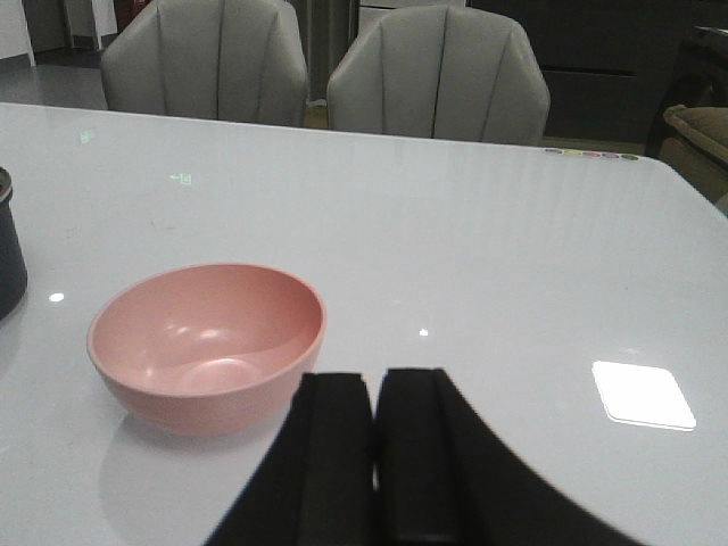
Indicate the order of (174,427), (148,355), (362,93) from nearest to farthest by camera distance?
(174,427) < (148,355) < (362,93)

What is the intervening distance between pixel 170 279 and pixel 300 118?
842mm

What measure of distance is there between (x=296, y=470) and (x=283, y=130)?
34.77 inches

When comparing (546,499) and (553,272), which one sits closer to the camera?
(546,499)

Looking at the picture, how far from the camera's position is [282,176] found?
0.719 m

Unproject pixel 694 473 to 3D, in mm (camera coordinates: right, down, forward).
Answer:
(182, 119, 315)

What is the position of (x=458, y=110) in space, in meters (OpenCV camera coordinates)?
(0.188, -0.313, 1.162)

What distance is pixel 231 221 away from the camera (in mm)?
595

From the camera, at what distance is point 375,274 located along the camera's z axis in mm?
499

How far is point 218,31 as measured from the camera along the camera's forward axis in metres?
1.223

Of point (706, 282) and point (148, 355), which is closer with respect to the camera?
point (148, 355)

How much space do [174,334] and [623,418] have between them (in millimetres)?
292

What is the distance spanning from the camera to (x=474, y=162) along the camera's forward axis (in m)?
0.790

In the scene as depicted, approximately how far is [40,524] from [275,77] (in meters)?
1.027

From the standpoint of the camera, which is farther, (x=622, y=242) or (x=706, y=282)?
(x=622, y=242)

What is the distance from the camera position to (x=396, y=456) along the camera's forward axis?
0.090 metres

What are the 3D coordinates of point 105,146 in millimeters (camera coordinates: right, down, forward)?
(-389, -170, 828)

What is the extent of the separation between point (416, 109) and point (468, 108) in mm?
106

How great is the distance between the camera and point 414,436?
3.71 inches

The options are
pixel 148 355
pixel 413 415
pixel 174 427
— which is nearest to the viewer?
pixel 413 415

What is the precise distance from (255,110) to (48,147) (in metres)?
0.479

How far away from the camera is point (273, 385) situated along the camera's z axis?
29.3 cm

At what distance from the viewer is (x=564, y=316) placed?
44.9 cm
